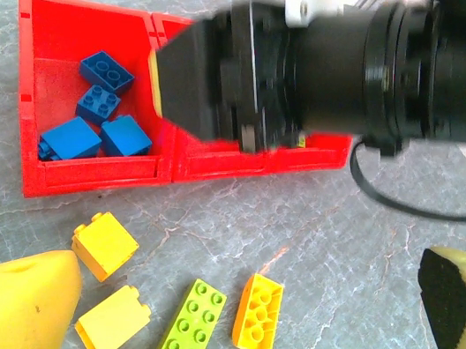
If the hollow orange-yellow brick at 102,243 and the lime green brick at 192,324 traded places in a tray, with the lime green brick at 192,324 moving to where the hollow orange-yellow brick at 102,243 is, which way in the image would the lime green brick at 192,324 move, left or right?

Left.

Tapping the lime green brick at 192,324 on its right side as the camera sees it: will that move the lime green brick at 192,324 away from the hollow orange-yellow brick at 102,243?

No.

